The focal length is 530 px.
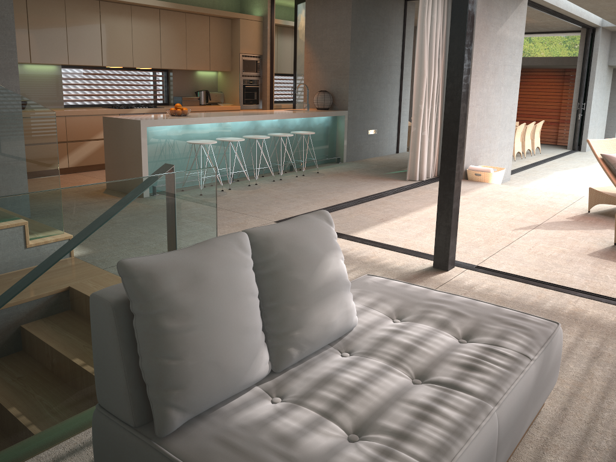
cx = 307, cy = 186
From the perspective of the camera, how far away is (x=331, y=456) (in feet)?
4.59

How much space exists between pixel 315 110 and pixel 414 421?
25.5 feet

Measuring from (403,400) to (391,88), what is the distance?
9013 millimetres

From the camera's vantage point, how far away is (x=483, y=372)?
5.97 feet

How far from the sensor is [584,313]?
3.31 meters

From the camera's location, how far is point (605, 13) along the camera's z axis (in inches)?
446

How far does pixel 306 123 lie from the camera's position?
8.62 meters

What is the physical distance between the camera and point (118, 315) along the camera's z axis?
60.1 inches

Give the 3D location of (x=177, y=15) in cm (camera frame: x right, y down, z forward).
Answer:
(-219, -286, 889)

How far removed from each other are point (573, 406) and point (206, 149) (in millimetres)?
5157

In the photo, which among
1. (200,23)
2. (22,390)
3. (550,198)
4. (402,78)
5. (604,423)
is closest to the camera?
(22,390)

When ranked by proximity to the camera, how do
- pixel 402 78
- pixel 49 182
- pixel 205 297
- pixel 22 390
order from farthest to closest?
pixel 402 78 → pixel 49 182 → pixel 22 390 → pixel 205 297

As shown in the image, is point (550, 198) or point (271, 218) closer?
point (271, 218)

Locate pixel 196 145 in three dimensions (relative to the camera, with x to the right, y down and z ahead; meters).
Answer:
(-1.45, -0.54, 6.92)

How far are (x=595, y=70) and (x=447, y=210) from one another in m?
12.4

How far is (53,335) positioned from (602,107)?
16579 millimetres

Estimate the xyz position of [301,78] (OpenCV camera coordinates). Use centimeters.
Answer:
(-12, -208, 1025)

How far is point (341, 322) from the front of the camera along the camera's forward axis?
202 cm

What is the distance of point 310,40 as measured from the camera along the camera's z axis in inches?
374

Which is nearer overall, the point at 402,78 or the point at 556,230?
the point at 556,230

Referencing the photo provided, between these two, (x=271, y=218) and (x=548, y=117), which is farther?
(x=548, y=117)

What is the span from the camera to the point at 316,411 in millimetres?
1612

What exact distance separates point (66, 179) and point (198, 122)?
2.08m
